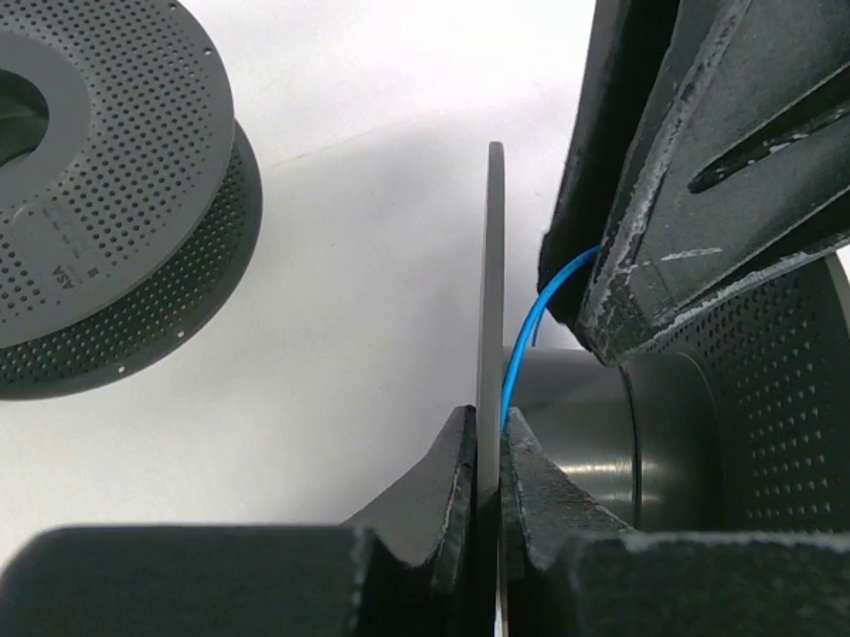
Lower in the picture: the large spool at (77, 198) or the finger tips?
the finger tips

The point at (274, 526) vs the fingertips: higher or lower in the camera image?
lower

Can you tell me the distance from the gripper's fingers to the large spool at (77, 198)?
around 201 millimetres

